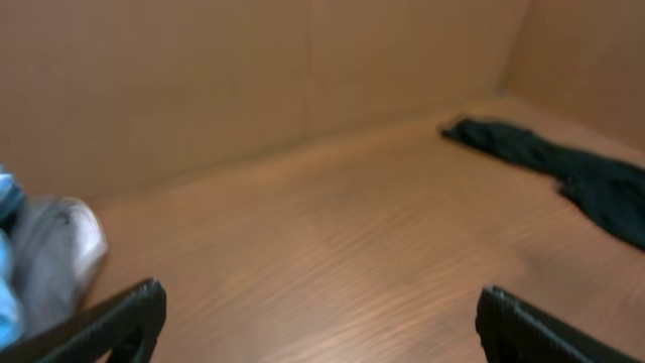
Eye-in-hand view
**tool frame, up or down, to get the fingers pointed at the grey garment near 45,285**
down

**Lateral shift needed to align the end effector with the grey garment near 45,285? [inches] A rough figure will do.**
left: 12 inches

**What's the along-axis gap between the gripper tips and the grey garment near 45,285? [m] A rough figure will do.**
0.19 meters

